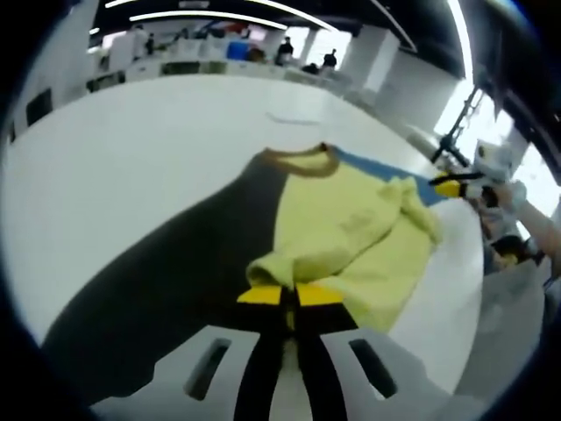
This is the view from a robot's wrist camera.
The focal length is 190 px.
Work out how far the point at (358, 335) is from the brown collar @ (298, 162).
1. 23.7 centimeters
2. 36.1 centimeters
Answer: 1
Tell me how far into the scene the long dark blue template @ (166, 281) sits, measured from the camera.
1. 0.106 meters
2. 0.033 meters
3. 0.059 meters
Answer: 1
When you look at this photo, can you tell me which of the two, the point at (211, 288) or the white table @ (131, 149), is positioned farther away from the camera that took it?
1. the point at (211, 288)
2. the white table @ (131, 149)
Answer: 2
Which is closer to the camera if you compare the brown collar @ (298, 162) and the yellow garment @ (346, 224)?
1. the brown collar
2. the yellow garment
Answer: 2
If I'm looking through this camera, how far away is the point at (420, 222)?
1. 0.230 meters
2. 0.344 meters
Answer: 1
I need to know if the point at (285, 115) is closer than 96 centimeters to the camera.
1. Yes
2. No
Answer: 1
